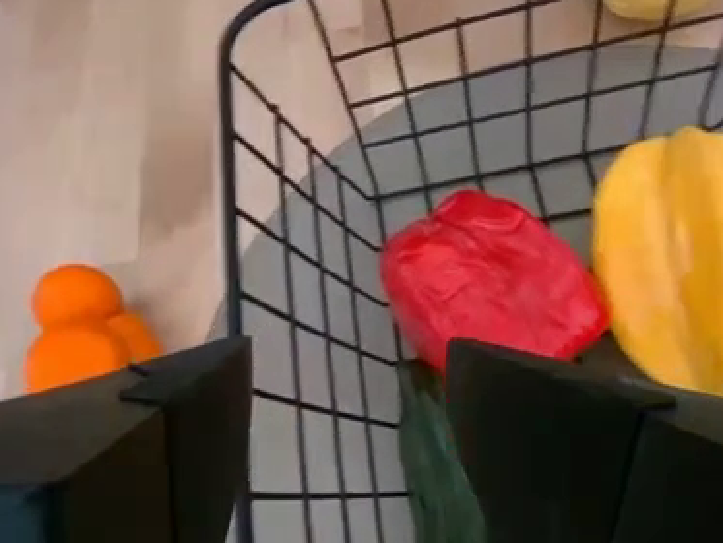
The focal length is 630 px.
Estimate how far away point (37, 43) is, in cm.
45.7
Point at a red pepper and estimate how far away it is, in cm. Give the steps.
Position in the image: (487, 282)
Endpoints: (415, 344), (563, 240)
Apparent size = sqrt((563 - 415)**2 + (344 - 240)**2) = 181 px
Actual size ~ 6.5 cm
Distance = focal length * actual size / apparent size = 630 * 6.5 / 181 = 22.6 cm
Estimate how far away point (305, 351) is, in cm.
30.6
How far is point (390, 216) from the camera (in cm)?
32.2
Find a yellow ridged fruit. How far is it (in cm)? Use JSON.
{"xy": [710, 258], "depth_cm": 21.3}
